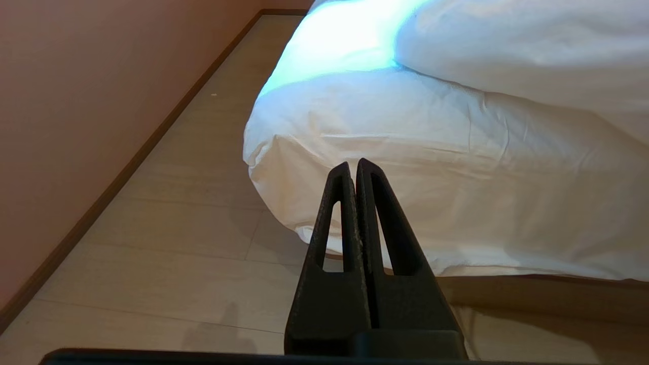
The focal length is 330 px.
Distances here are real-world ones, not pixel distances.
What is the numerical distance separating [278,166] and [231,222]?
0.586 metres

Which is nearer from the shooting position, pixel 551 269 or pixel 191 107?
pixel 551 269

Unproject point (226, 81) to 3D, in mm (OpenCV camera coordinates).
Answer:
(-519, -535, 1705)

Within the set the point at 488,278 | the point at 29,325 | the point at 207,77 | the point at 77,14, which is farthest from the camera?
the point at 207,77

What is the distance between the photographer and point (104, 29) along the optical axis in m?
1.121

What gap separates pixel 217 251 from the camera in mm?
1007

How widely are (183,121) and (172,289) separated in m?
0.816

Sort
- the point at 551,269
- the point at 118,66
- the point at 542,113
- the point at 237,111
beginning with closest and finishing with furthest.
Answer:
the point at 542,113 → the point at 551,269 → the point at 118,66 → the point at 237,111

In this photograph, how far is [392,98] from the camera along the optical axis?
532mm

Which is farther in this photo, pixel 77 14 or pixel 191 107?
pixel 191 107

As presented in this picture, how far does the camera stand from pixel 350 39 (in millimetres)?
696

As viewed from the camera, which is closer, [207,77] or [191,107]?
[191,107]

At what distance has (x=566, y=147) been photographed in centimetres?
46.9

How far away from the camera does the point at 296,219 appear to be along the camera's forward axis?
637 mm

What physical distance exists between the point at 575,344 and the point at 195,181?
1.234 metres

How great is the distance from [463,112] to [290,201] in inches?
12.94

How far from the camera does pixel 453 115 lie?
0.505 meters

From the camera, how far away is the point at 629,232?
52.4 cm

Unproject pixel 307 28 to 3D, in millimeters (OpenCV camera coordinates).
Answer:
(-47, -372, 779)

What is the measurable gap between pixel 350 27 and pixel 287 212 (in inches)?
17.39

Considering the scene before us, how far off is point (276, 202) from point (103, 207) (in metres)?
0.858

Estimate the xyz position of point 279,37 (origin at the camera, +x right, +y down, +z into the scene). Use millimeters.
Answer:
(-305, -942, 2098)

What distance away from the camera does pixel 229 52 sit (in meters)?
1.954
